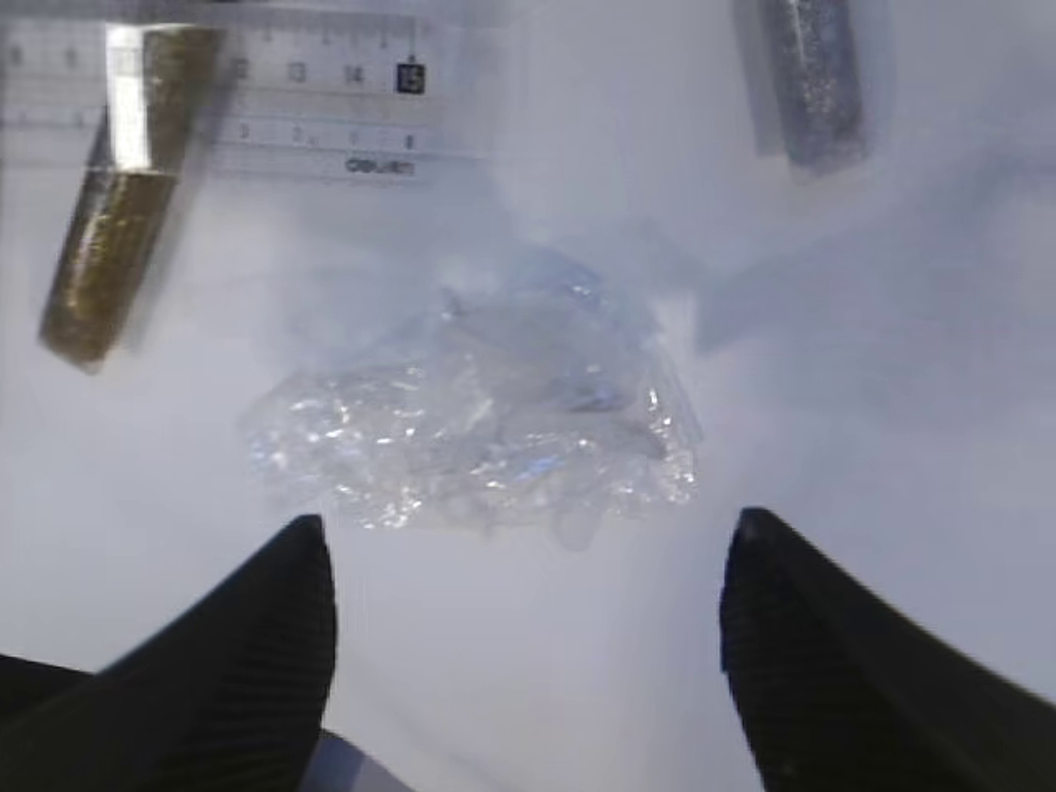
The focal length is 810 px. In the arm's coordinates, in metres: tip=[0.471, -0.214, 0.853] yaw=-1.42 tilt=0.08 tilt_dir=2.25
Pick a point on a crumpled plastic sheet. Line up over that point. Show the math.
Crumpled plastic sheet: pixel (479, 421)
Spot straight below the gripper: (537, 357)
Offset right in the image ~ -0.013 m
Offset up in the image ~ -0.016 m
Image right, in the arm's axes = (cos(yaw), sin(yaw)) = (cos(-1.42), sin(-1.42)) = (0.150, -0.989)
Image up, in the arm's axes = (-sin(yaw), cos(yaw)) = (0.989, 0.150)
Move = offset right * image right + offset up * image up = -0.013 * (0.150, -0.989) + (-0.016) * (0.989, 0.150) = (-0.018, 0.010) m
Goal = tip + move = (0.471, -0.214) + (-0.018, 0.010) = (0.453, -0.204) m
Length of the move = sqrt((-0.018)**2 + 0.010**2) = 0.021 m
Lined up before moving (within 0.02 m)? 0.021 >= 0.02, so no
